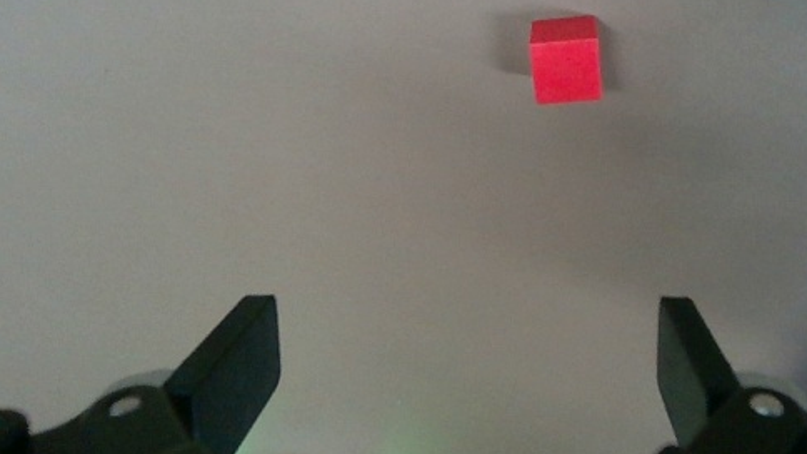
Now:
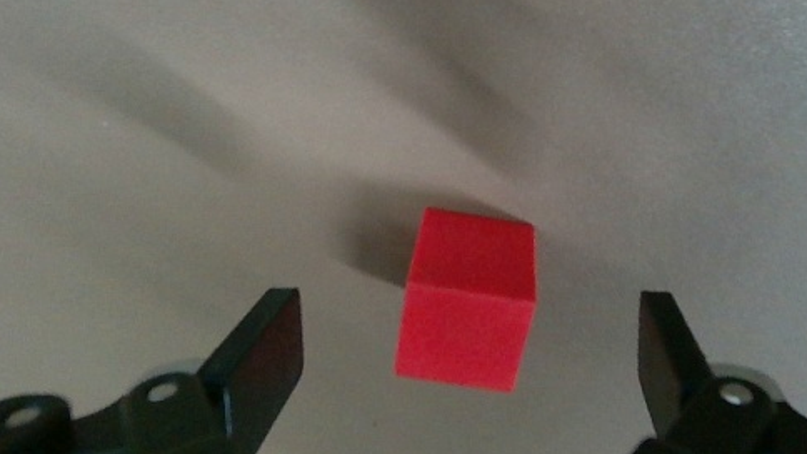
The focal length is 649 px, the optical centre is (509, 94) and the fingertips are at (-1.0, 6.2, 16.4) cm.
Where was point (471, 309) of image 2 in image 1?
[565, 53]
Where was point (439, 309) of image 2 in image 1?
[549, 57]
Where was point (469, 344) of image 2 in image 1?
[569, 75]
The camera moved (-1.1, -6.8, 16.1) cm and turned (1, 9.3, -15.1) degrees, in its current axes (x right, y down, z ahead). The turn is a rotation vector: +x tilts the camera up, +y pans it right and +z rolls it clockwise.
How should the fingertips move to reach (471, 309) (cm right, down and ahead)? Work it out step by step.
Same point in image 1: (565, 53)
Lens distortion: small
Without the rotation = (565, 53) rotated by (-1, -9.3, 15.1) degrees = (468, 66)
Disparity in y = 66 - 309 = -243 px
Pixels from centre = 66 - 94 = -28 px
Depth = (focal length · move down - pixels from centre · move ahead) / disparity = (649 · (-6.8) - (-28) · 16.1) / (-243) = (-4413.2 - (-450.8)) / (-243) = -3962.4 / (-243) = 16.3 cm
Right of the camera = (x - centre x) · depth / focal length = (471 - 509) · 16.3 / 649 = -1.0 cm
Down from the camera = (y - centre y) · depth / focal length = (309 - 94) · 16.3 / 649 = 5.4 cm
Offset = (right, down, depth) - fingertips = (-1.0, 5.4, 16.3) - (-1.0, 6.2, 16.4) = (0.0, -0.8, -0.1) cm
Would the fingertips close on that exact spot? yes
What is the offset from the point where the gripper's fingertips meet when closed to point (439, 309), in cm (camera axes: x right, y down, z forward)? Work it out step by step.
Same point in image 1: (549, 57)
Lens distortion: small
Without the rotation = (549, 57) rotated by (-1, -9.3, 15.1) degrees = (451, 66)
Disparity in y = 66 - 309 = -243 px
Pixels from centre = 66 - 94 = -28 px
Depth = (focal length · move down - pixels from centre · move ahead) / disparity = (649 · (-6.8) - (-28) · 16.1) / (-243) = (-4413.2 - (-450.8)) / (-243) = -3962.4 / (-243) = 16.3 cm
Right of the camera = (x - centre x) · depth / focal length = (439 - 509) · 16.3 / 649 = -1.8 cm
Down from the camera = (y - centre y) · depth / focal length = (309 - 94) · 16.3 / 649 = 5.4 cm
Offset = (right, down, depth) - fingertips = (-1.8, 5.4, 16.3) - (-1.0, 6.2, 16.4) = (-0.8, -0.8, -0.1) cm
Would the fingertips close on that exact spot? yes
